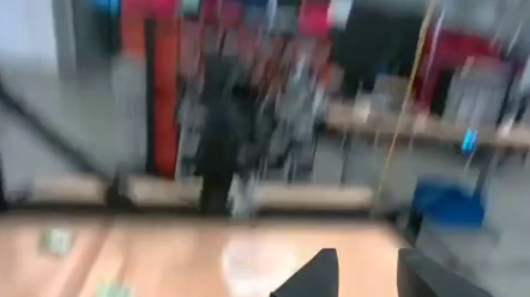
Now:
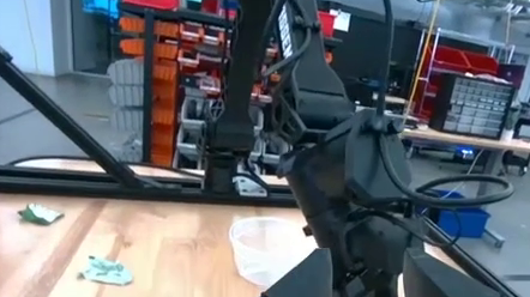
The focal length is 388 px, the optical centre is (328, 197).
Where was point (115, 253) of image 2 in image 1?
[122, 275]
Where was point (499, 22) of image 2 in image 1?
[504, 5]
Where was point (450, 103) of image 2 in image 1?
[449, 95]
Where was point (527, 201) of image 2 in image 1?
[528, 189]
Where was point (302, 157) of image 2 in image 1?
moved
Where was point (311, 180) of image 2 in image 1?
moved
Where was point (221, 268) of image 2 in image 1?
[215, 288]
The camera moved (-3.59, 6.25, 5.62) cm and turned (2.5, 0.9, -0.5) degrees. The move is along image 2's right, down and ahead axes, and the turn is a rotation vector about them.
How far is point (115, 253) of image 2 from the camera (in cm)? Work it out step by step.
Match in image 1: (122, 275)
Lens distortion: small
With the camera's turn undone = (122, 275) rotated by (-2.5, -0.9, 0.5) degrees = (111, 292)
Parallax in y = 292 - 253 = 39 px
Pixels from centre = 292 - 197 = 95 px
Depth = (focal length * move down - pixels from centre * move ahead) / parallax = (388 * 6.25 - 95 * 5.62) / 39 = (2425 - 533.9) / 39 = 1891.1 / 39 = 48.5 cm
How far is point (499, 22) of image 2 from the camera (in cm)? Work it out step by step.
Match in image 1: (504, 5)
Lens distortion: small
With the camera's turn undone = (504, 5) rotated by (-2.5, -0.9, 0.5) degrees = (495, 28)
Parallax in y = 28 - 22 = 6 px, too small to triangulate
Estimated depth: about 504.8 cm
